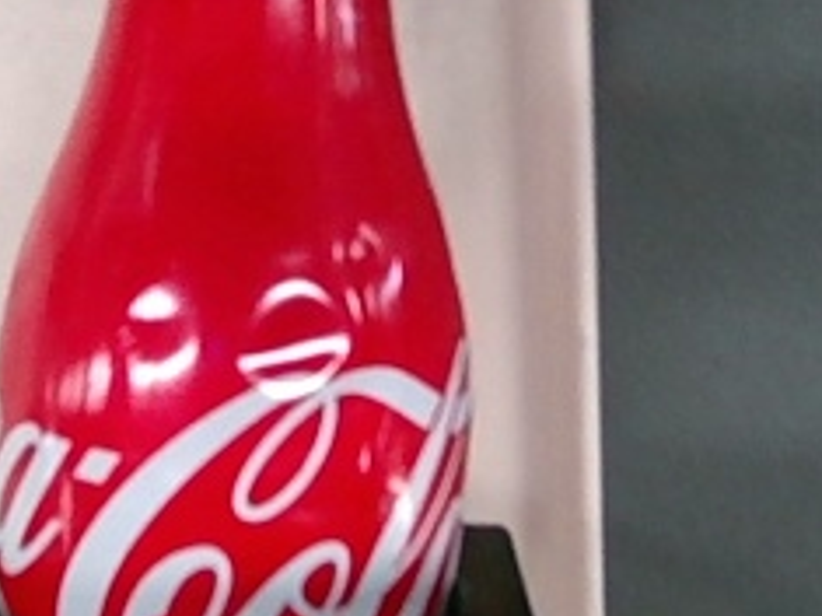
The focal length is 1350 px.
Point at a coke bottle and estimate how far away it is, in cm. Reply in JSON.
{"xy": [236, 341], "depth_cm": 11.5}
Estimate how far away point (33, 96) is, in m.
0.210
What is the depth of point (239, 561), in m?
0.116
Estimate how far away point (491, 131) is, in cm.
21.2
